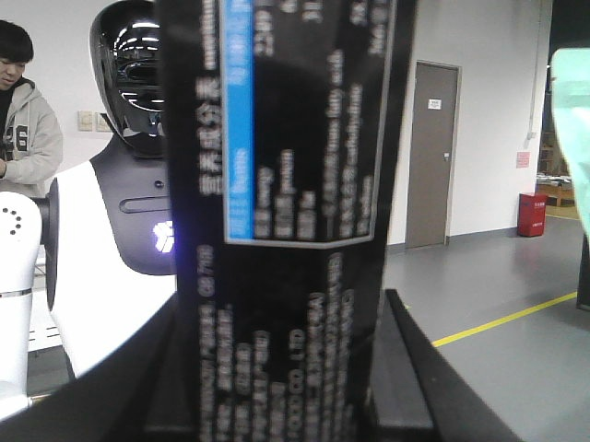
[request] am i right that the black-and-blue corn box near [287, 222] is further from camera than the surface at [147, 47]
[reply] no
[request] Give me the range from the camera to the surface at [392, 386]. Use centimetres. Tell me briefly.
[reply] Around 7.6 cm.
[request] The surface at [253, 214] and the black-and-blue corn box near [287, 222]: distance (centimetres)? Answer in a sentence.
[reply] It's about 0.5 cm.
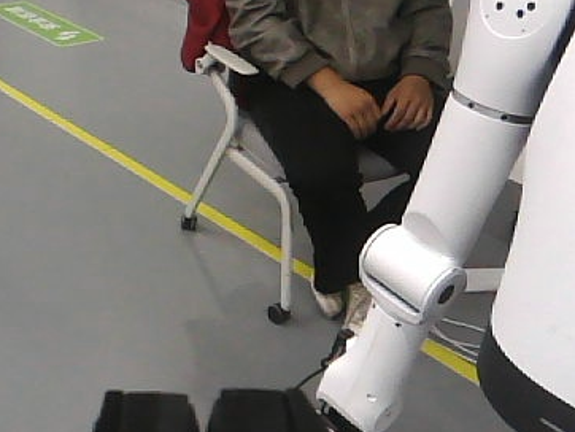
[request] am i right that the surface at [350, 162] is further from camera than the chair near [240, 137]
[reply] no
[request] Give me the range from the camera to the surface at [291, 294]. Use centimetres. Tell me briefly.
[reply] Around 217.4 cm.
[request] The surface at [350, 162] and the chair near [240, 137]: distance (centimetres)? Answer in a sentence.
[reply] It's about 39.4 cm.
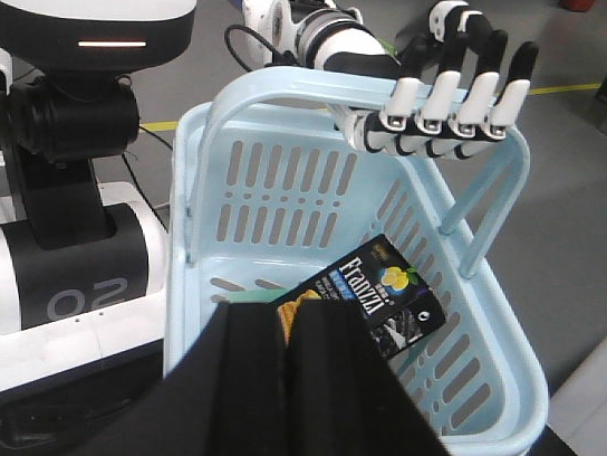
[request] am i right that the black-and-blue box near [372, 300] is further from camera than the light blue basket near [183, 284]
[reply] yes
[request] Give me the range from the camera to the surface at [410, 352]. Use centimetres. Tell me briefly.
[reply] Around 42.8 cm.
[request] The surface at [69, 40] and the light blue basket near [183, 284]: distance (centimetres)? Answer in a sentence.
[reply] It's about 38.1 cm.
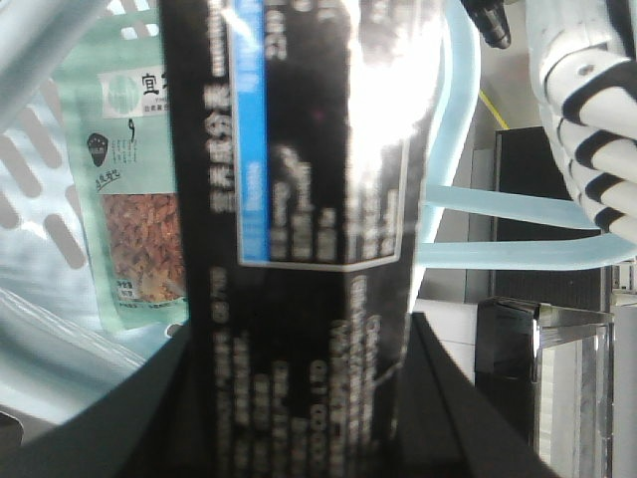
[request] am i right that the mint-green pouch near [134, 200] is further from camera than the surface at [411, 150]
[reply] yes
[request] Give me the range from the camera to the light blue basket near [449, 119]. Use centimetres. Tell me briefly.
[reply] Around 33.4 cm.
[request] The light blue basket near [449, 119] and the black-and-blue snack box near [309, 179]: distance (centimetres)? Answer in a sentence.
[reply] It's about 29.0 cm.
